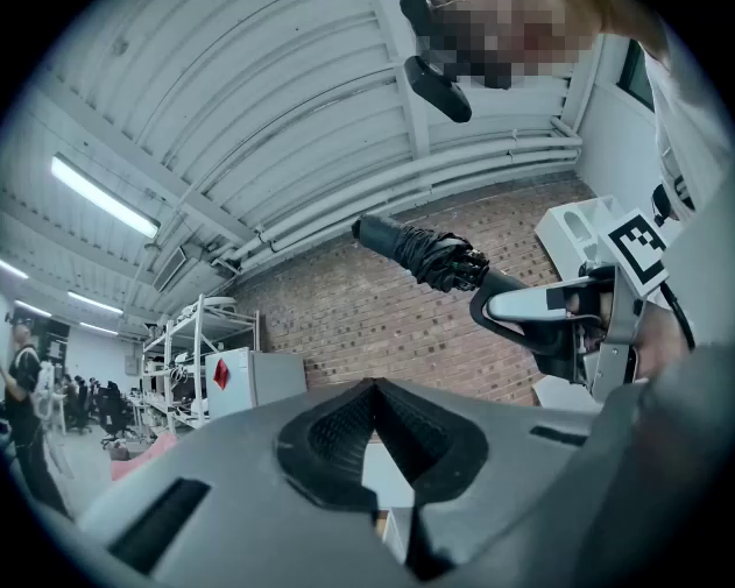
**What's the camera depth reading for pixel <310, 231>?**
Around 1.49 meters.

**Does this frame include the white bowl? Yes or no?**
No.

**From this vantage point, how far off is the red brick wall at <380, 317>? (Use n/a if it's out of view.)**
Around 1.31 meters.

